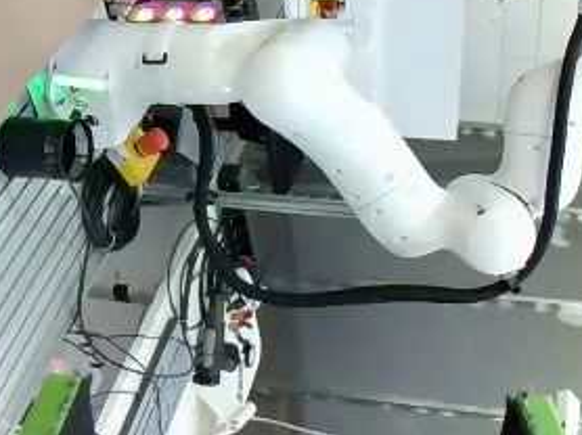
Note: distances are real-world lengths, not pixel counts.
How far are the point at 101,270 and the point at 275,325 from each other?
2.316 meters

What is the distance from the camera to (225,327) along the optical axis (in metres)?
1.484

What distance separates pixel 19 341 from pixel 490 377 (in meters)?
2.659

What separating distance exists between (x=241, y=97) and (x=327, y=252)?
2610mm

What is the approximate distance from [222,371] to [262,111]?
0.684 meters

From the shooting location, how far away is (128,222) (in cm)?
123.6

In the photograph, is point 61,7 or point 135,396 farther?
point 135,396

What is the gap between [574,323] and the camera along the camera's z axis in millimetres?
3430

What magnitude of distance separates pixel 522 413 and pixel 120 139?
973mm

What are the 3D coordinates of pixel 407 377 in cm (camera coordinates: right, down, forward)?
(51.7, 70.5, 327.7)

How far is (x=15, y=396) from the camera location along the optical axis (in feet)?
3.164

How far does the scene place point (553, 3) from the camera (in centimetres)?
376.6

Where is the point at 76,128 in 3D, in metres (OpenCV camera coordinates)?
(-0.286, -0.119, 0.982)

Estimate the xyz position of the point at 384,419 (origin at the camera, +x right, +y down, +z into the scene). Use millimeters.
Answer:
(403, 859, 3145)

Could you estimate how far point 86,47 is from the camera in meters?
0.980

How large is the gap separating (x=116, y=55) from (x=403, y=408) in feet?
8.351

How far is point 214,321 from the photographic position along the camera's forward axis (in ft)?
4.564

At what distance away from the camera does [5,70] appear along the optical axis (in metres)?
0.684

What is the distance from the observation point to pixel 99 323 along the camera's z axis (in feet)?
3.921
